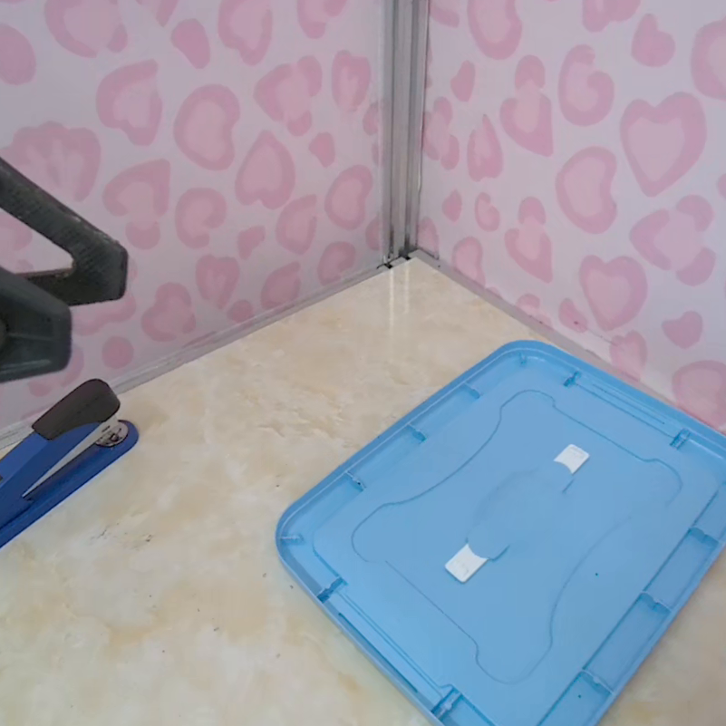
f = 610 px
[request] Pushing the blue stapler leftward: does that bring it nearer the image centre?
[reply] no
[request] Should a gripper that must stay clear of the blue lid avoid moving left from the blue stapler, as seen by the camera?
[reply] no
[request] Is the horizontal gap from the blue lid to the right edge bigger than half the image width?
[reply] no
